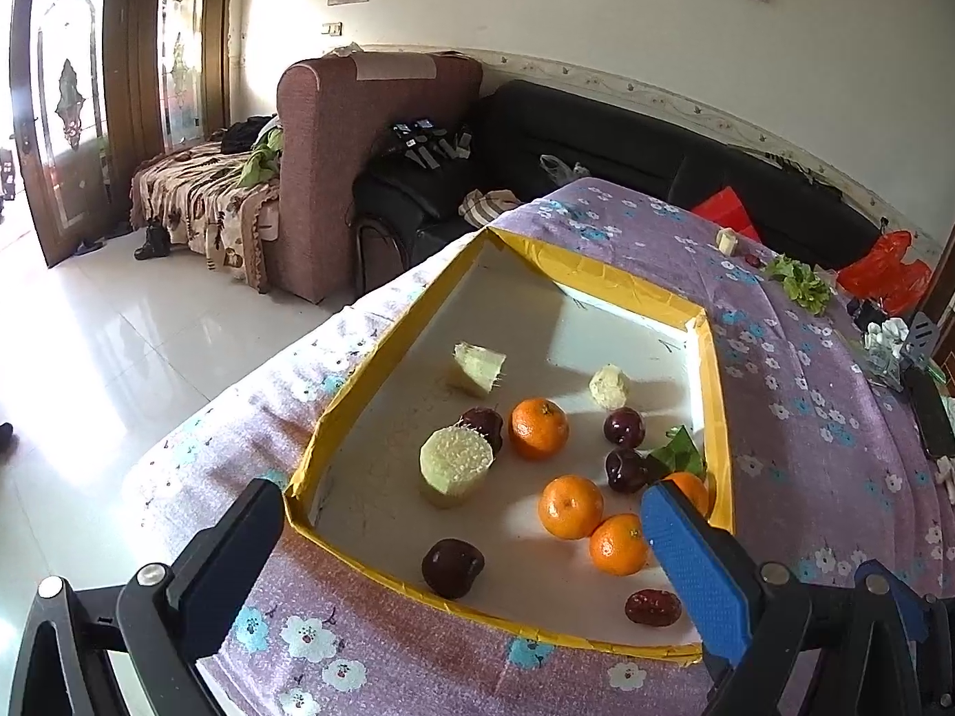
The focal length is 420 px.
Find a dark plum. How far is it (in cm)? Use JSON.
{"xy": [624, 465], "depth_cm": 23.7}
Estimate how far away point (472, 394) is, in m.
0.287
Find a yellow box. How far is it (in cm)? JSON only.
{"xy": [578, 272], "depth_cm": 38.9}
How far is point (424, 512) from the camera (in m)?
0.221
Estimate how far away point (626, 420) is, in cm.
26.3
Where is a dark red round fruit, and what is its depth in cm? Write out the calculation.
Position in the image: (483, 422)
Edge pixels: (470, 409), (502, 440)
Span in pixels = √((502 − 470)² + (440 − 409)²) = 45 px
Physical span ≈ 2.6 cm
Distance = focal length × physical span ÷ span in pixels = 420 × 2.6 ÷ 45 = 24.3 cm
